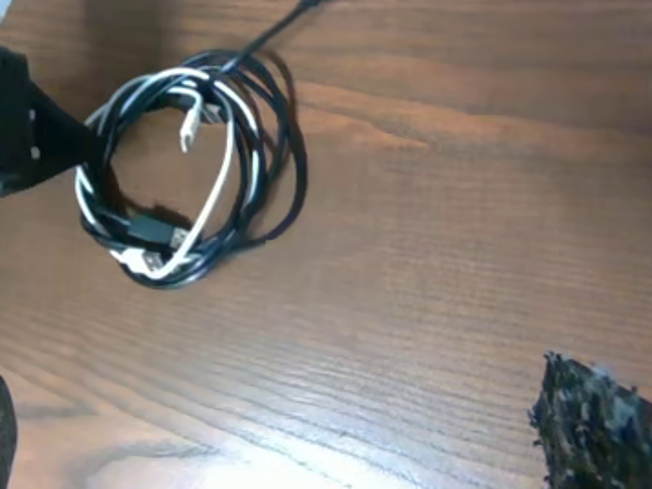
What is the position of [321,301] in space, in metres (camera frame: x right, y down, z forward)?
(-0.003, 0.030, 0.316)

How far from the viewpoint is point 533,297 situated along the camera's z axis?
28.9 centimetres

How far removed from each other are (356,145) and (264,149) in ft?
0.174

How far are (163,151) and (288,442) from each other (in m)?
0.184

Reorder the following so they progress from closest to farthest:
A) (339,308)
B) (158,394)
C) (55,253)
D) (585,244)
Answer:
(585,244) < (339,308) < (158,394) < (55,253)

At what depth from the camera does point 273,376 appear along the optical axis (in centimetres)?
31.7

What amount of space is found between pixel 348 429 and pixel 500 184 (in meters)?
0.142

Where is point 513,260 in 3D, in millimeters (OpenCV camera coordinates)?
(88, 7, 294)

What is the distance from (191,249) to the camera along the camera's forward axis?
13.11 inches

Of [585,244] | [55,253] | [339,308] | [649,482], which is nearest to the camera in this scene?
[649,482]

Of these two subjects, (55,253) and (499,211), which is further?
(55,253)

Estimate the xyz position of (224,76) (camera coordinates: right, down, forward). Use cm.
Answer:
(-5.9, -9.8, 33.8)

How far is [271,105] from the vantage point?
1.115 ft

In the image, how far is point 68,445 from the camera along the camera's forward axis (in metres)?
0.344

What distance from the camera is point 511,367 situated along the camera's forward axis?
28.7 cm

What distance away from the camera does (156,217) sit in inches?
13.79

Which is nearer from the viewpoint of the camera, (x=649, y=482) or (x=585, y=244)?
(x=649, y=482)

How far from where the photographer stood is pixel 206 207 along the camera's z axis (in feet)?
1.101

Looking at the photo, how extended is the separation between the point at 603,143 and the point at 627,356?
0.097 meters

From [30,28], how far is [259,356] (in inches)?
11.50

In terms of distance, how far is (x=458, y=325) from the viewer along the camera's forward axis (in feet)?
0.971

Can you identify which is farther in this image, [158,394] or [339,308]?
[158,394]

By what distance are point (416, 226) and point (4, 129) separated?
0.669 feet
